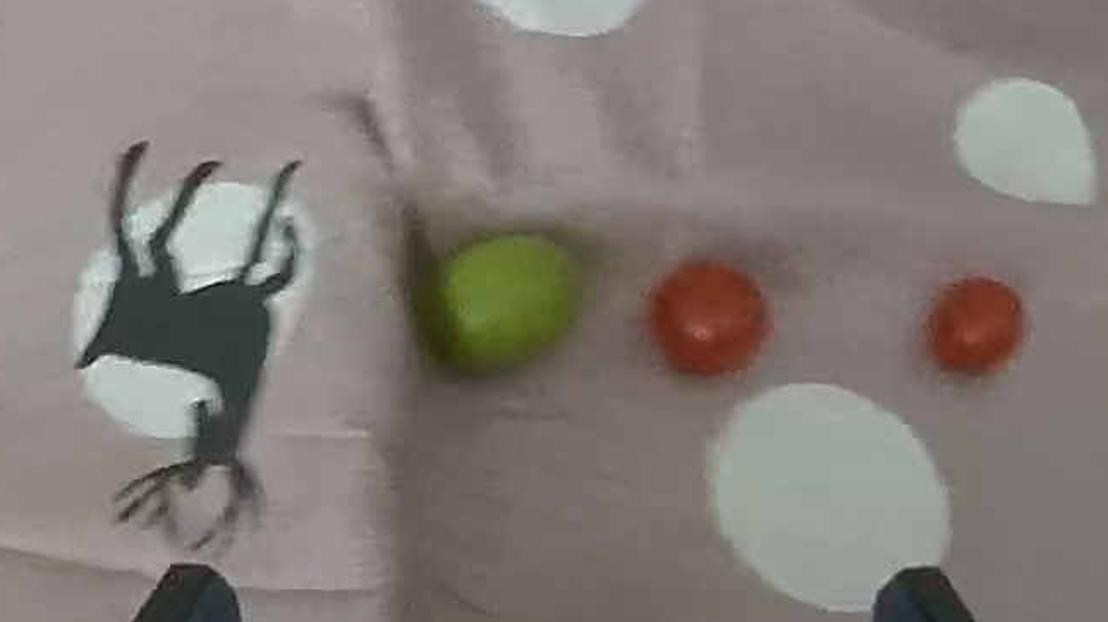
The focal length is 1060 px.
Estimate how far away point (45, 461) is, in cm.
23.0
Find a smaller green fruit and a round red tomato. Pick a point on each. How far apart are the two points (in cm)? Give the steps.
Smaller green fruit: pixel (505, 292), depth ~ 26.1 cm
Round red tomato: pixel (706, 315), depth ~ 27.6 cm
Difference across the image ~ 5.2 cm
Depth difference = 27.6 - 26.1 = 1.5 cm
Straight-line distance = sqrt(difference across the image**2 + depth difference**2) = sqrt(5.2**2 + 1.5**2) = 5.4 cm
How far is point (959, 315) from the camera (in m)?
0.30
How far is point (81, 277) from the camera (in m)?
0.26
